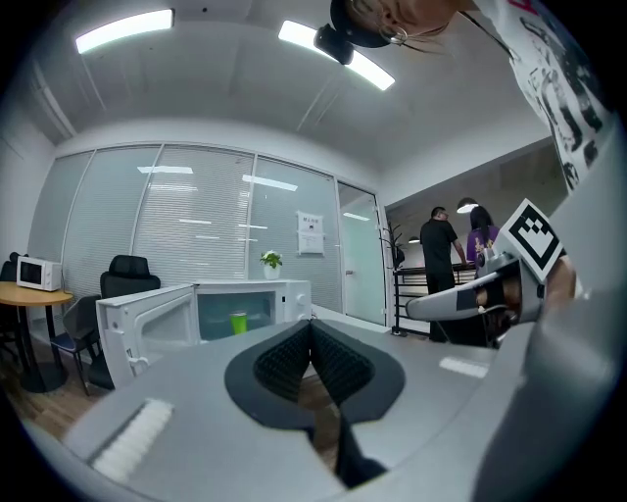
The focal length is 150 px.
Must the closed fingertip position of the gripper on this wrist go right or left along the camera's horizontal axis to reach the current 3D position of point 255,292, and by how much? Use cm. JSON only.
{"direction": "left", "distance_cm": 23.0}

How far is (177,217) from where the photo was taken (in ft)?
3.367

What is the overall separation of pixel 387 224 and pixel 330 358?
9.021 ft

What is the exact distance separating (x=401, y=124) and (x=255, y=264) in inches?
127.81

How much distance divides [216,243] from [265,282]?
95.4 centimetres

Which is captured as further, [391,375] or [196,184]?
[196,184]

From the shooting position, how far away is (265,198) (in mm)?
1471

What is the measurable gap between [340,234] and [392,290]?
132.4 centimetres

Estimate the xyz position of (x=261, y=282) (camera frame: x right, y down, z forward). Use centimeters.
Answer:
(-18.9, 12.9, 52.2)

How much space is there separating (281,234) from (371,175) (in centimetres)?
216.9

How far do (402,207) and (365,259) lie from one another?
1.299 m

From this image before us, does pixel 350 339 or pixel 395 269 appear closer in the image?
pixel 350 339

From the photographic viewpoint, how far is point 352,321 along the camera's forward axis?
761 millimetres

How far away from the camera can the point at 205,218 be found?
1.153 meters

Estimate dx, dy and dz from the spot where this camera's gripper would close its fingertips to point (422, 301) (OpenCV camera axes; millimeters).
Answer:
(111, 4, 22)

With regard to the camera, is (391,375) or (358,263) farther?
(358,263)

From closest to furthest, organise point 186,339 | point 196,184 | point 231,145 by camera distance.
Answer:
point 186,339, point 196,184, point 231,145

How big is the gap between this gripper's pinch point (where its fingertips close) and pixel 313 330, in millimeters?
14

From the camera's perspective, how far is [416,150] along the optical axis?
190.2cm

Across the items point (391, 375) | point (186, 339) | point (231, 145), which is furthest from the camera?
point (231, 145)

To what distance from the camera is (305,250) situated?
1599 millimetres

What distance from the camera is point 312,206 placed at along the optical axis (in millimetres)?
1744

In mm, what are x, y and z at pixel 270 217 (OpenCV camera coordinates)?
(-426, -322, 1473)

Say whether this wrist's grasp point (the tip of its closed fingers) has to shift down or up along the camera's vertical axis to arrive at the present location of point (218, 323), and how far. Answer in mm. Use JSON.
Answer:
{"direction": "down", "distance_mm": 216}

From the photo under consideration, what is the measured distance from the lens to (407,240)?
261.3 cm

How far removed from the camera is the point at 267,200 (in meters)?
1.486

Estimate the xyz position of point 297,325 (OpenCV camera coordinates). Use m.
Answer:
(-0.011, 0.056, 0.100)
